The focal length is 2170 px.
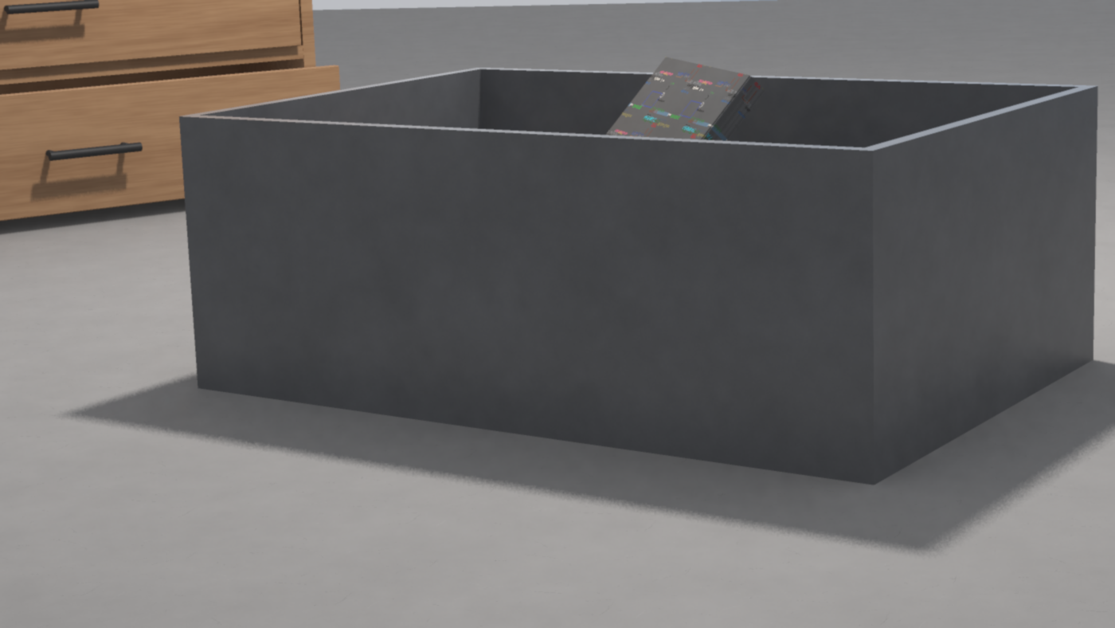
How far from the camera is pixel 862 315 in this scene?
139.8 cm

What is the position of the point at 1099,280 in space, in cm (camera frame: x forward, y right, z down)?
(205.3, 51.4, -3.1)

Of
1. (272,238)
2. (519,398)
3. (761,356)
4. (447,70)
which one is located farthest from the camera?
(447,70)

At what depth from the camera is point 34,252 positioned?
2.414 meters

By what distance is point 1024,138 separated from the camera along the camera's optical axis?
5.182 feet

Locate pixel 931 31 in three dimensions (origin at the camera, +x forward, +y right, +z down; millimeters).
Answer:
(4928, 851, -642)

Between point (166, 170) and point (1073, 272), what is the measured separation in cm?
129.8

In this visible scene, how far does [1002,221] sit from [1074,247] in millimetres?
151

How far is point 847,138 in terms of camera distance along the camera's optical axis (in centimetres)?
181.4

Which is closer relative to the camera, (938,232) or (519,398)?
(938,232)

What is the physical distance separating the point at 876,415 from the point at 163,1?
154.1 cm

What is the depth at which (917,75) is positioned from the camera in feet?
13.060

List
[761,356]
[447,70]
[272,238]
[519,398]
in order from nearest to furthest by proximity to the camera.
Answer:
[761,356] < [519,398] < [272,238] < [447,70]

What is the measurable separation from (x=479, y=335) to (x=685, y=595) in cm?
40.7

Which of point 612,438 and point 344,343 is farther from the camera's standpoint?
point 344,343

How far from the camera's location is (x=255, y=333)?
170.1 centimetres

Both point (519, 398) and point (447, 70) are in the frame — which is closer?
point (519, 398)

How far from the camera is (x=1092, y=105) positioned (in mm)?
1688

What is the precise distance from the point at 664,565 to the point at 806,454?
20.6cm

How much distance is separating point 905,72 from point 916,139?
2.675 m

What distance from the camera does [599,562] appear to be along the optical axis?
1.280 m

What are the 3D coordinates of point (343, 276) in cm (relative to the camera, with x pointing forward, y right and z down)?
(163.9, -16.2, -2.8)

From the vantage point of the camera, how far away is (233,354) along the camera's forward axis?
171.9 centimetres
